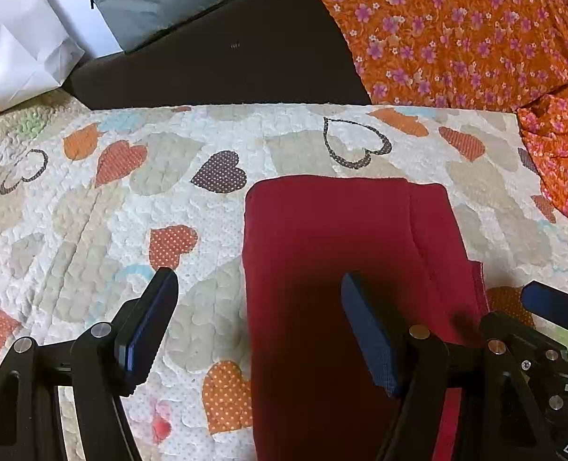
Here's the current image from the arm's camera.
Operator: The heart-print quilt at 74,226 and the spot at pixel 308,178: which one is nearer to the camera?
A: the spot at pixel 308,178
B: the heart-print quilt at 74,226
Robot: A
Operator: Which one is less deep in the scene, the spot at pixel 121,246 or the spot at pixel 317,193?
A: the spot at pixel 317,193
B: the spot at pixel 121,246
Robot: A
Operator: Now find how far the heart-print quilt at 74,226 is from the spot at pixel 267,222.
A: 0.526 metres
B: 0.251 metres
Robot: B
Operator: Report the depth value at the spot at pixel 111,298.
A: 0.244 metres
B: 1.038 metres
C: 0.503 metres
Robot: A
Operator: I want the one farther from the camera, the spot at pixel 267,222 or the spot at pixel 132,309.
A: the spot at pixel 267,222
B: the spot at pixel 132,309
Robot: A
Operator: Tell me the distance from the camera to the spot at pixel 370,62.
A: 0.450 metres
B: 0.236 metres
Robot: A
